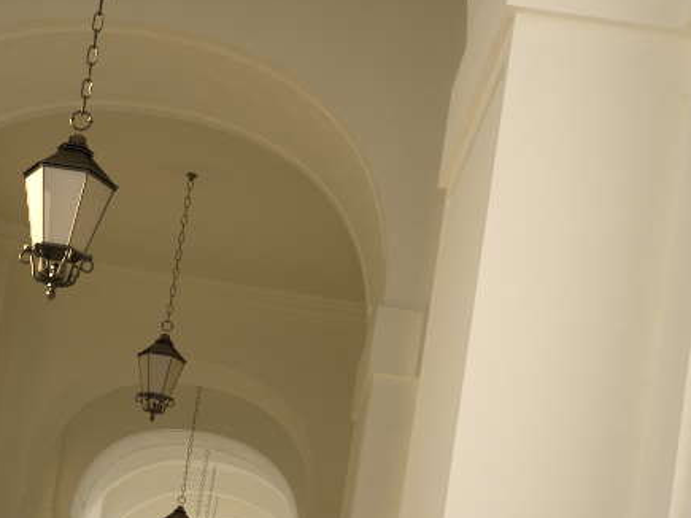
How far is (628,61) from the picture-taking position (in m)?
4.57

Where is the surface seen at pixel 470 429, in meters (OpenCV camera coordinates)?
(0.37, 0.50, 4.17)

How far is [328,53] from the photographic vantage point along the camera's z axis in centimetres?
949

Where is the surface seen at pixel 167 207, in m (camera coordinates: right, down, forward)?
(-1.92, -0.55, 15.41)

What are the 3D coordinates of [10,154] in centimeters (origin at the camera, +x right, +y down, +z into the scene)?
(-342, -105, 1457)

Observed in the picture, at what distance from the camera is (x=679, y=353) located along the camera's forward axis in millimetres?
4019

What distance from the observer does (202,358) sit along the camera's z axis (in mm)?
17509

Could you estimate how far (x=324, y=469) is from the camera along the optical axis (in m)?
17.2

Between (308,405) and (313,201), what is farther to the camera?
(308,405)

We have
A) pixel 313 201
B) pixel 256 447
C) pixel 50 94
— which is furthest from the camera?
pixel 256 447

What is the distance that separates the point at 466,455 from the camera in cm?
414

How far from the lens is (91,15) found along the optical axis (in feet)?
31.0

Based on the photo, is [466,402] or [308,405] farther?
[308,405]

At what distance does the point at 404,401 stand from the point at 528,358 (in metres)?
4.59

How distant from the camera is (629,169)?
14.6 ft

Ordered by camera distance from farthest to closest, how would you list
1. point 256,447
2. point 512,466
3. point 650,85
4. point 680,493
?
1. point 256,447
2. point 650,85
3. point 512,466
4. point 680,493

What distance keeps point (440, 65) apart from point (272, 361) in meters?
8.55

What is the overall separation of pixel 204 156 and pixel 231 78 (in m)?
4.09

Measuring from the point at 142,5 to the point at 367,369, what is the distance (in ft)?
9.11

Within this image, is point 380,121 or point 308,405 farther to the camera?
point 308,405

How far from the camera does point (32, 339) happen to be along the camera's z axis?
1743 cm

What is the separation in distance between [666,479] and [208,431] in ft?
59.9

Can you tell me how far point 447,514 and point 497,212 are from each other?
931mm
